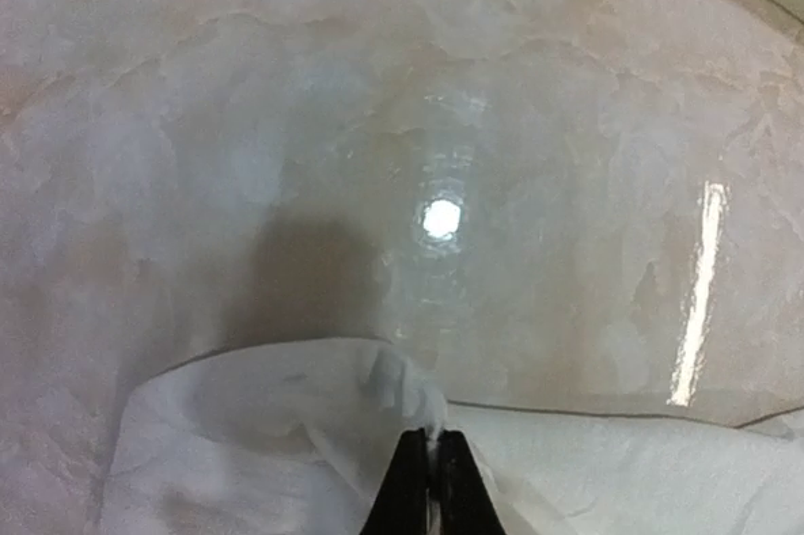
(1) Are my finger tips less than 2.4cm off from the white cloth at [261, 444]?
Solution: no
